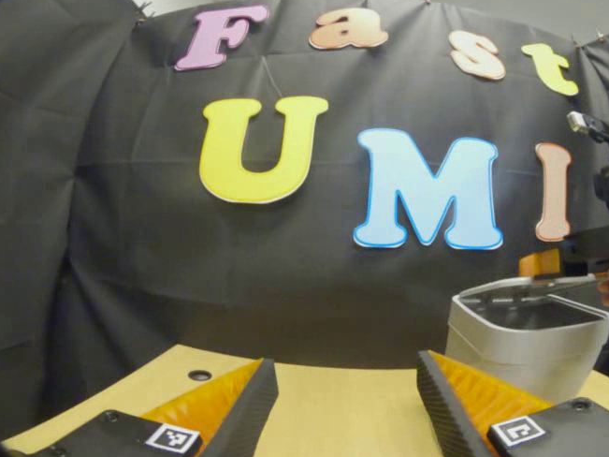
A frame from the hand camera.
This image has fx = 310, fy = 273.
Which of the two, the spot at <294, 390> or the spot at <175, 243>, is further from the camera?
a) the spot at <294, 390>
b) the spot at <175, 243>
b) the spot at <175, 243>
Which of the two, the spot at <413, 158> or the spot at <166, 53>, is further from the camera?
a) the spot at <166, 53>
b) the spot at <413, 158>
a) the spot at <166, 53>
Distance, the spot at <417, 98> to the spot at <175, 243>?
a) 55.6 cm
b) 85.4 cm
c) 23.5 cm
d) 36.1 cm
b) 85.4 cm
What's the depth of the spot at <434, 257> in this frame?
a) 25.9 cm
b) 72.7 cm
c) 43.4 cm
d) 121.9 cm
b) 72.7 cm
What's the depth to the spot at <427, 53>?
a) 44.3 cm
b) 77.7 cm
b) 77.7 cm
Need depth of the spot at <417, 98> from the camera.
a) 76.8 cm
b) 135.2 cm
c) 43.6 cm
a) 76.8 cm
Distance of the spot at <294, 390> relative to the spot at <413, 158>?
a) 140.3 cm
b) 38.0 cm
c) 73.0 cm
c) 73.0 cm
